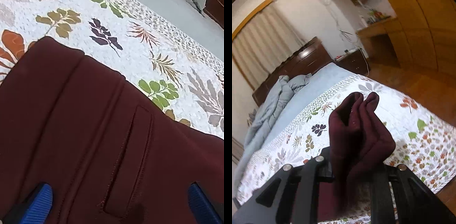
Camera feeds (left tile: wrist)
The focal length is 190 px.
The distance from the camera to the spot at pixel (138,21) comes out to 18 inches.
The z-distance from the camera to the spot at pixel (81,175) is 5 inches.
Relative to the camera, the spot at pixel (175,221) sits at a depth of 6 inches.
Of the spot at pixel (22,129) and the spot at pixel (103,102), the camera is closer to the spot at pixel (22,129).
